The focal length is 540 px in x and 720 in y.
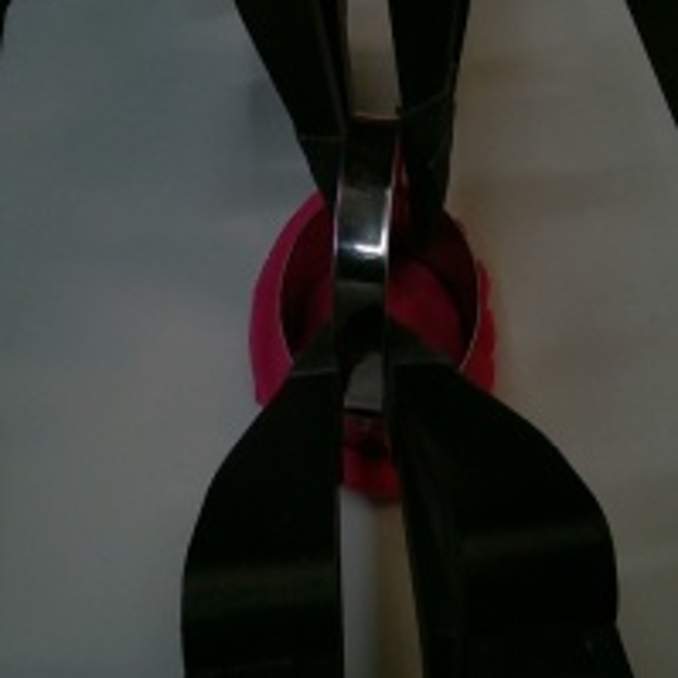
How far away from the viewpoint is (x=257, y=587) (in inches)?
2.83

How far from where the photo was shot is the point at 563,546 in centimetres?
7.2

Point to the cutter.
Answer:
[362,199]

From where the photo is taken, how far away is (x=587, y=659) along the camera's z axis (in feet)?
0.227

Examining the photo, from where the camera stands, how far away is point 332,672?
7.1 cm

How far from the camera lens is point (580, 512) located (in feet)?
0.248

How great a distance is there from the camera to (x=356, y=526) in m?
0.126

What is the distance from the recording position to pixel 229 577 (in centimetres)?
7.3

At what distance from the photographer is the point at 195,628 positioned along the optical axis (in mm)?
72

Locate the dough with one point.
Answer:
(298, 301)
